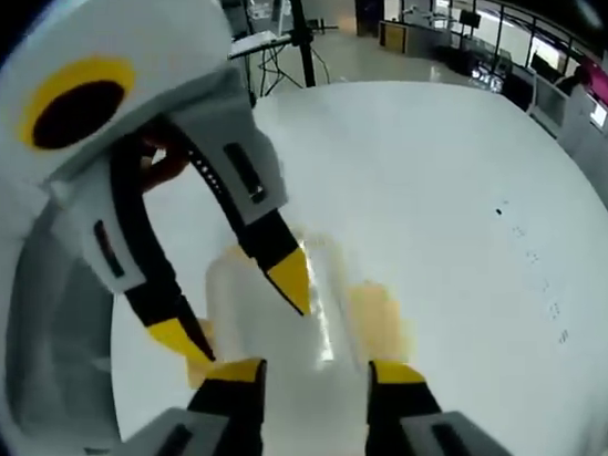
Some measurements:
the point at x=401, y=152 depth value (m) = 0.34
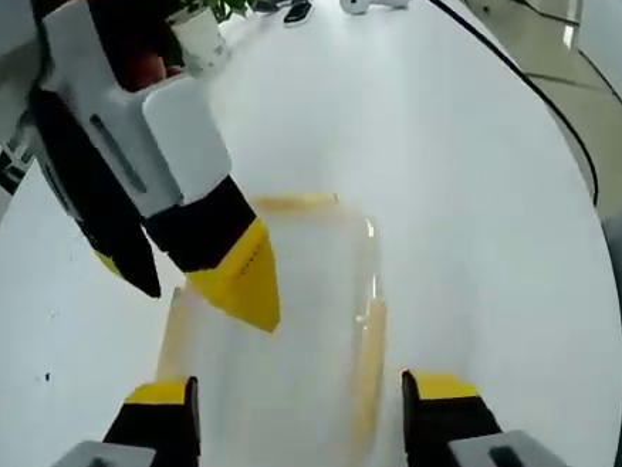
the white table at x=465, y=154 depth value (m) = 0.25
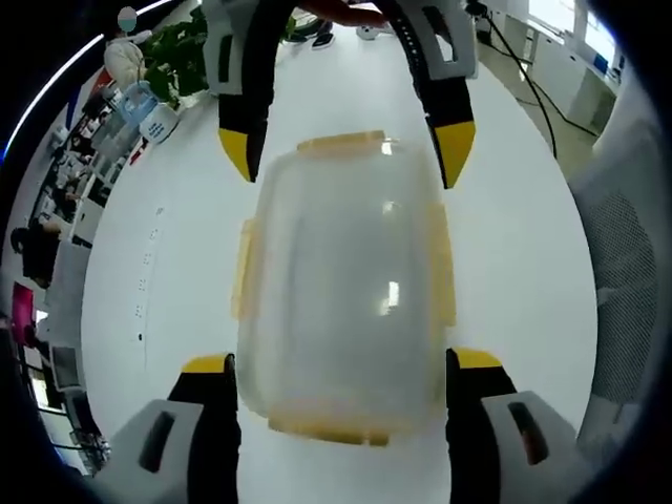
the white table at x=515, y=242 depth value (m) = 0.16
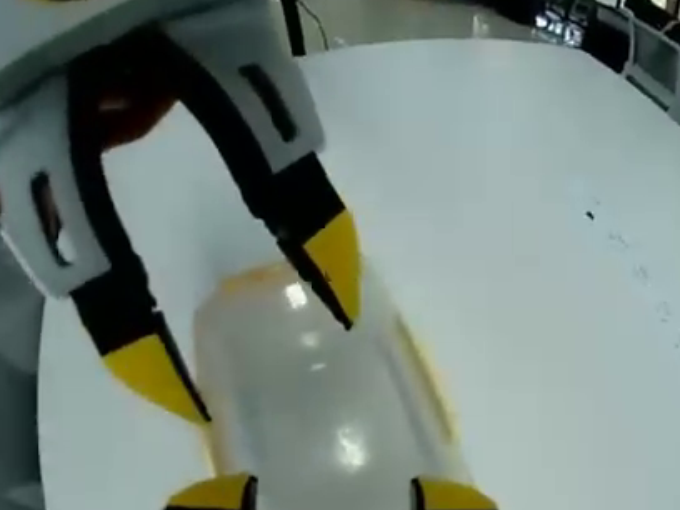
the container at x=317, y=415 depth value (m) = 0.21
